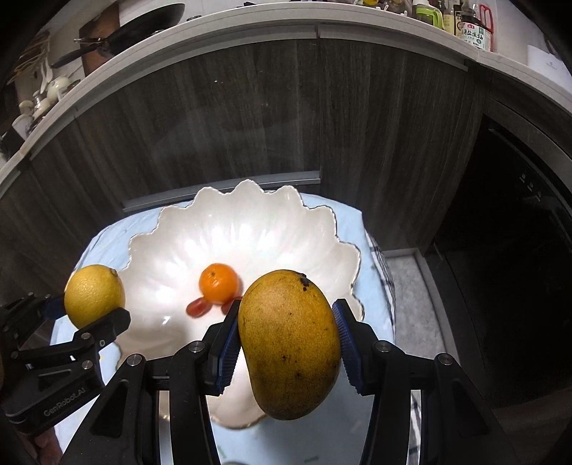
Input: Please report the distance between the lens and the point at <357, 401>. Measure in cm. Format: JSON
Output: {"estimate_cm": 16.4}
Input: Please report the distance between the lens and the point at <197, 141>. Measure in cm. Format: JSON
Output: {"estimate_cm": 41.2}
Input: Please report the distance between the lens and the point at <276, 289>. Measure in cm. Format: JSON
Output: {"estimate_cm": 9.4}
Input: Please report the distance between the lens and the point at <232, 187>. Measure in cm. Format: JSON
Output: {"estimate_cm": 49.9}
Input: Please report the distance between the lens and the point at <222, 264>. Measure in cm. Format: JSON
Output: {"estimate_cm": 23.7}
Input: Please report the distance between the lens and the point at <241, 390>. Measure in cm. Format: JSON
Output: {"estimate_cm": 17.3}
